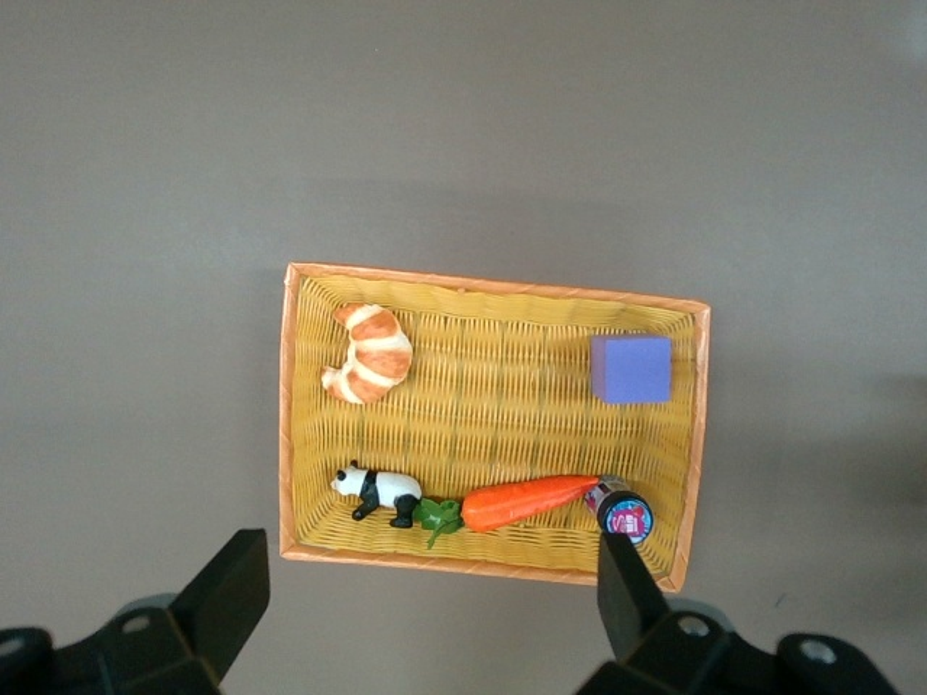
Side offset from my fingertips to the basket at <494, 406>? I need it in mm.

right by 37 mm

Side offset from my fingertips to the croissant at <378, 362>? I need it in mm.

left by 74 mm

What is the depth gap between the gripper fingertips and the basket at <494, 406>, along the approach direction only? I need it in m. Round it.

~0.42 m

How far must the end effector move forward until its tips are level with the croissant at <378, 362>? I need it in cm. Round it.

~37 cm

